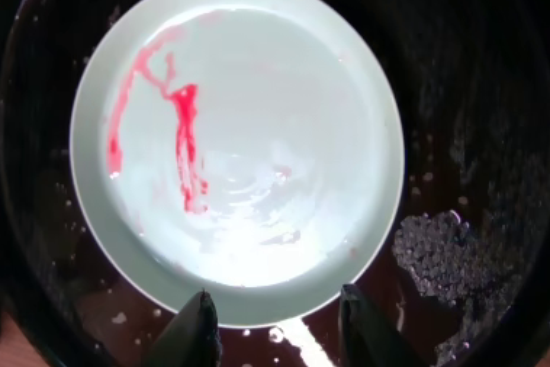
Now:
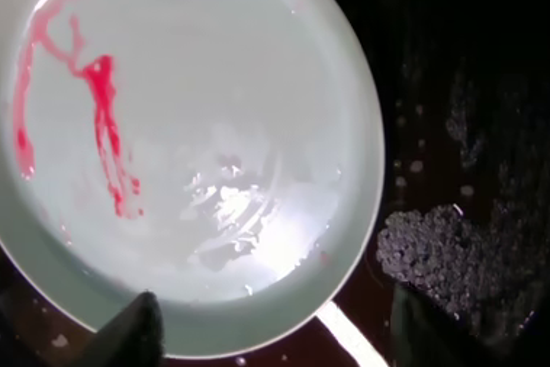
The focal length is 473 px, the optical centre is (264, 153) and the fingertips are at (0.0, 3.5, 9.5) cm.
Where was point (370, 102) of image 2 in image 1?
[394, 130]
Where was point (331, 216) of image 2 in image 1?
[358, 218]
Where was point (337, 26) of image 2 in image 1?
[372, 72]
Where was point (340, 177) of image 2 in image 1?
[367, 188]
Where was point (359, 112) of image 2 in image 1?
[385, 137]
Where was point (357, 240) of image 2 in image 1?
[377, 238]
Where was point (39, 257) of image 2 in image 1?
[120, 245]
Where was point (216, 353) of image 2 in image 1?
[257, 323]
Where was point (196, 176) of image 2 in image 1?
[254, 181]
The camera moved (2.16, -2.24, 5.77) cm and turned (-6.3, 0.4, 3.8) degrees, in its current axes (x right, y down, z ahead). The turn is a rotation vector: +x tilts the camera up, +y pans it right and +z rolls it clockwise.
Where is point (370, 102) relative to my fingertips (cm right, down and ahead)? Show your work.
In image 1: (394, 130)
Lens distortion: small
With the camera's turn undone = (394, 130) rotated by (6.3, -0.4, -3.8) degrees = (388, 69)
Shift in y = 69 - 102 = -33 px
Pixels from centre = 69 - 153 = -84 px
Depth = (focal length * move down - pixels from centre * move ahead) / shift = (473 * (-2.24) - (-84) * 5.77) / (-33) = (-1059.52 - (-484.68)) / (-33) = -574.84 / (-33) = 17.4 cm
Right of the camera = (x - centre x) * depth / focal length = (370 - 264) * 17.4 / 473 = 3.9 cm
Down from the camera = (y - centre y) * depth / focal length = (102 - 153) * 17.4 / 473 = -1.9 cm
Offset = (right, down, depth) - fingertips = (3.9, -1.9, 17.4) - (0.0, 3.5, 9.5) = (3.9, -5.4, 7.9) cm
Between the fingers? no
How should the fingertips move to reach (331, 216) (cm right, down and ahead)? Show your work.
In image 1: (358, 218)
Lens distortion: small
With the camera's turn undone = (358, 218) rotated by (6.3, -0.4, -3.8) degrees = (356, 159)
Shift in y = 159 - 216 = -57 px
Pixels from centre = 159 - 153 = 6 px
Depth = (focal length * move down - pixels from centre * move ahead) / shift = (473 * (-2.24) - 6 * 5.77) / (-57) = (-1059.52 - 34.62) / (-57) = -1094.14 / (-57) = 19.2 cm
Right of the camera = (x - centre x) * depth / focal length = (331 - 264) * 19.2 / 473 = 2.7 cm
Down from the camera = (y - centre y) * depth / focal length = (216 - 153) * 19.2 / 473 = 2.6 cm
Offset = (right, down, depth) - fingertips = (2.7, 2.6, 19.2) - (0.0, 3.5, 9.5) = (2.7, -0.9, 9.7) cm
Between the fingers? no
